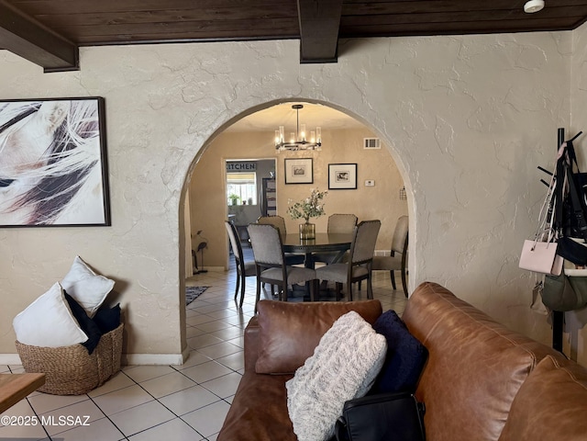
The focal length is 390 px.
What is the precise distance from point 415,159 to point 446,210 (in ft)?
1.32

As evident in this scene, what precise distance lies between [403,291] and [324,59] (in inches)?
127

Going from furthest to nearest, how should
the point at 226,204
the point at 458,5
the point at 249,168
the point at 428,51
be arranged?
the point at 249,168, the point at 226,204, the point at 428,51, the point at 458,5

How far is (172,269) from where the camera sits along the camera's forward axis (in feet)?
8.98

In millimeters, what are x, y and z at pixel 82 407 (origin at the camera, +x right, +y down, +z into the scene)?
(-1228, 1084, 2238)

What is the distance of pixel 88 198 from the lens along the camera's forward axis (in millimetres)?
2695

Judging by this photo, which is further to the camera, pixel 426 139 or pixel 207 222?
pixel 207 222

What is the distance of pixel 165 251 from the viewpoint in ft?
8.95

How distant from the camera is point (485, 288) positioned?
8.52 ft

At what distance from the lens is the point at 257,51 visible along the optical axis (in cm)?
258

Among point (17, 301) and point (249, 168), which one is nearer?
point (17, 301)

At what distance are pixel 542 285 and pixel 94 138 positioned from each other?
10.2 ft

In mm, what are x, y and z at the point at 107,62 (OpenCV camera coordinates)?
(-1279, -1083, 2652)

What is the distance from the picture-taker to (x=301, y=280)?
382cm

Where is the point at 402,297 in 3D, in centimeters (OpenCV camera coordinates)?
(129, 91, 459)

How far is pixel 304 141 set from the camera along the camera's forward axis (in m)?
4.89

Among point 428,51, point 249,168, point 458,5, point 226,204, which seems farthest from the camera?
point 249,168

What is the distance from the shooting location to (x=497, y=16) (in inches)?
89.9

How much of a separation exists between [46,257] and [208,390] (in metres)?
1.53

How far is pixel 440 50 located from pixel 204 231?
4726 millimetres

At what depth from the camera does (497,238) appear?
2.58m

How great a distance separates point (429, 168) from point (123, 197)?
2.12m
